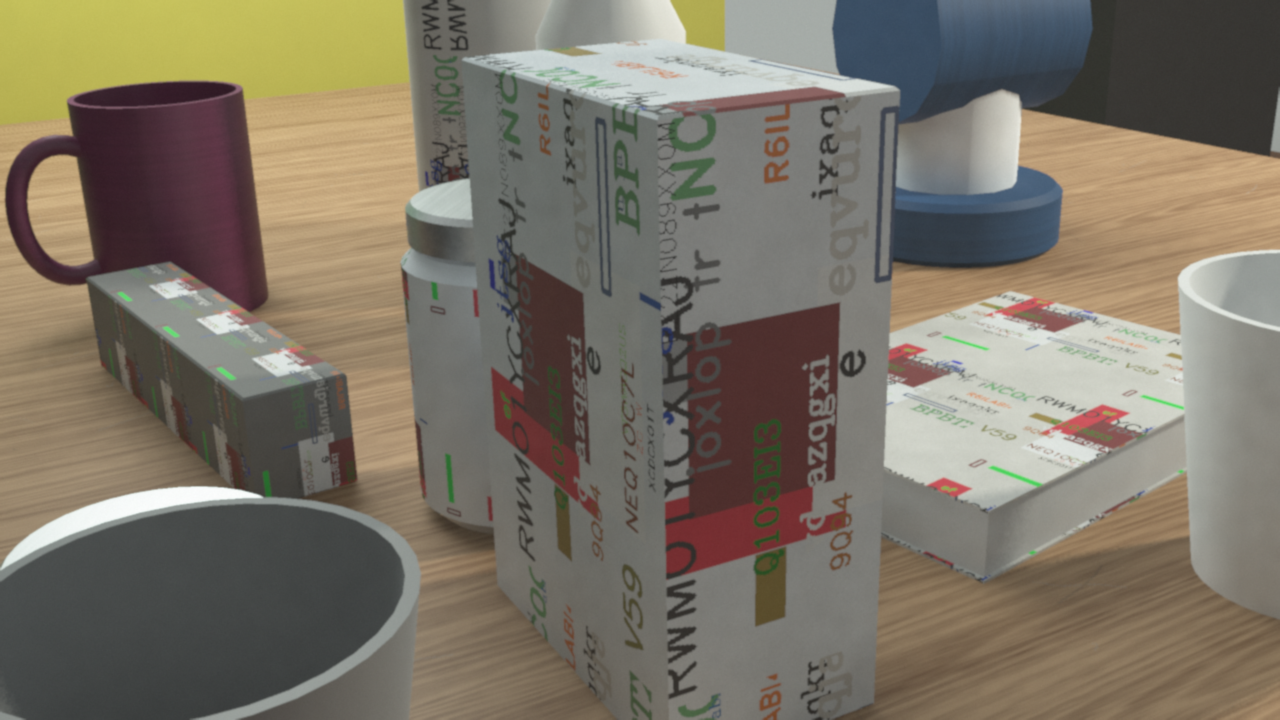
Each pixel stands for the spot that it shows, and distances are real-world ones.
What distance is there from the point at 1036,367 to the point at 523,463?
0.761ft

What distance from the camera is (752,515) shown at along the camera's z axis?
317 mm

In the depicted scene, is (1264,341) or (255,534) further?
(1264,341)

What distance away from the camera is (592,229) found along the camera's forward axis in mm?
311

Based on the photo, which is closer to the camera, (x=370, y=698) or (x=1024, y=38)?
(x=370, y=698)

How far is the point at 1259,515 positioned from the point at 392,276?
48.1 centimetres

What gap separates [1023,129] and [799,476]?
2.736 ft

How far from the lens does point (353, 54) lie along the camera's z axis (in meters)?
1.35

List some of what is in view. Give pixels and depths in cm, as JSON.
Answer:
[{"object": "box", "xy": [225, 382], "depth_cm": 47.4}]

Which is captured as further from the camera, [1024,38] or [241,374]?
[1024,38]

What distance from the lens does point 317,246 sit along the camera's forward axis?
2.627ft

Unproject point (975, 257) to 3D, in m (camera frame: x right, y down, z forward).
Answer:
(0.179, -0.055, 0.722)

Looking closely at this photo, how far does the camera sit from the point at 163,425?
549 mm

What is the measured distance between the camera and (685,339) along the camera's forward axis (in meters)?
0.29

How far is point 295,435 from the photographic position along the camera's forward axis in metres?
0.47

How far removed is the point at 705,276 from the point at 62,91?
3.630 ft

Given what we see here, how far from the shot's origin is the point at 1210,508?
15.71 inches

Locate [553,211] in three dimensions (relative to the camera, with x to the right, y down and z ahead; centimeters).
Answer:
(-2.1, -3.6, 32.8)
